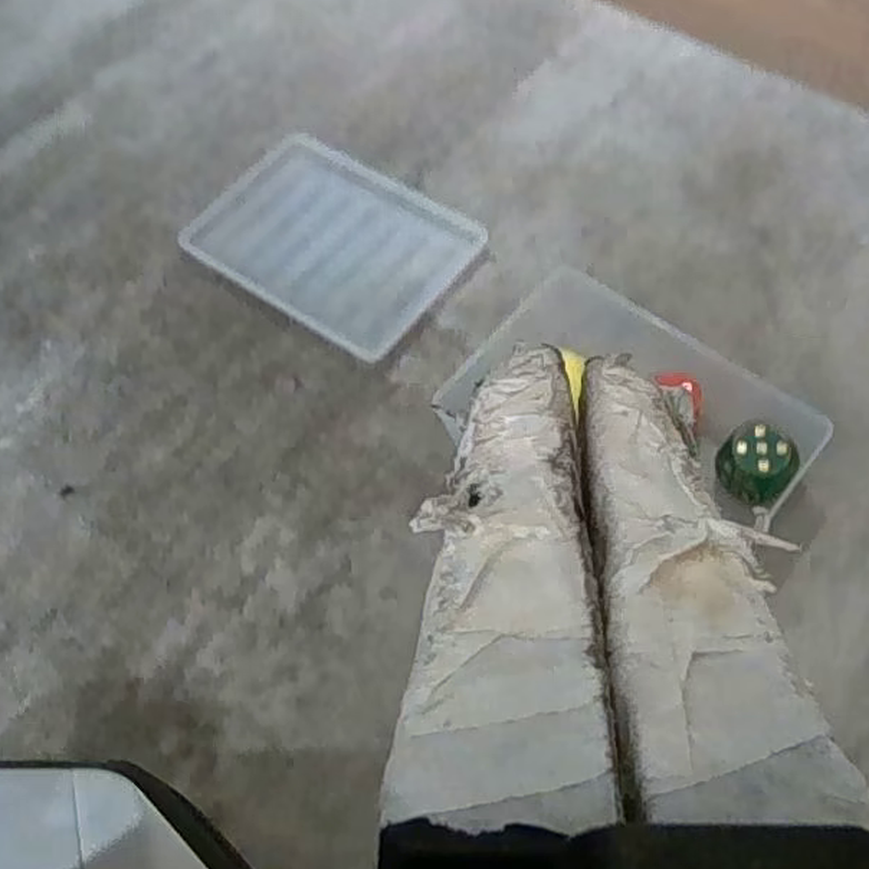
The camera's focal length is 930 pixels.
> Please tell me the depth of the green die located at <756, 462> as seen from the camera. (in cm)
The camera is 71.0 cm from the green die located at <756, 462>.
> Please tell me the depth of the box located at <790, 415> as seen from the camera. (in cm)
The camera is 73.3 cm from the box located at <790, 415>.
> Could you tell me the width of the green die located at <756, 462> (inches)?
About 2.4 in.
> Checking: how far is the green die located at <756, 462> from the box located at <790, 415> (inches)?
About 2.2 in.
